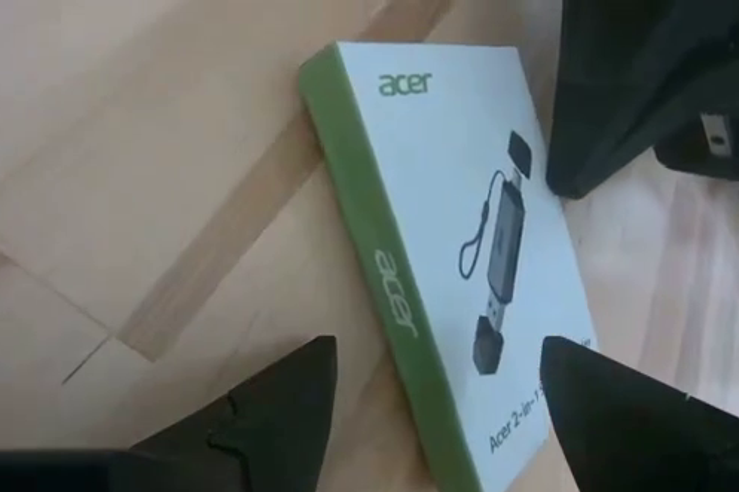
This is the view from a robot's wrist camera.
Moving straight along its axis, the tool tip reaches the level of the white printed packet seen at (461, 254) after 0.013 meters.
